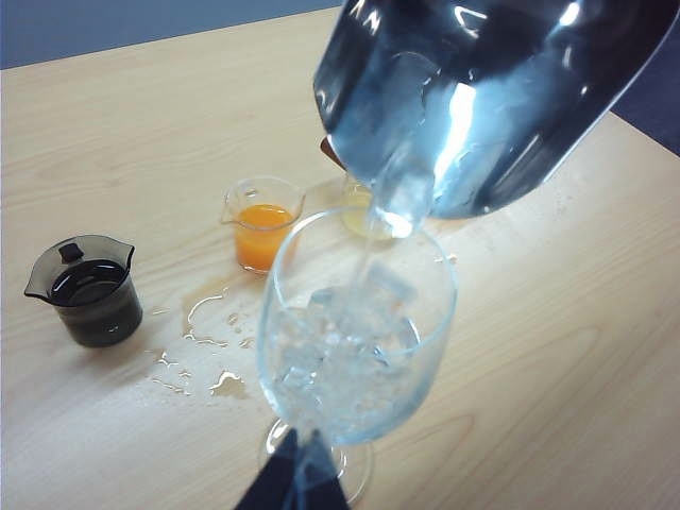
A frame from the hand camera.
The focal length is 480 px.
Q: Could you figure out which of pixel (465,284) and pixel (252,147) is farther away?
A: My answer is pixel (252,147).
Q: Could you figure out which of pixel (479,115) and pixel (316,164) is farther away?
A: My answer is pixel (316,164).
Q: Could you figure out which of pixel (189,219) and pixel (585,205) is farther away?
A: My answer is pixel (585,205).
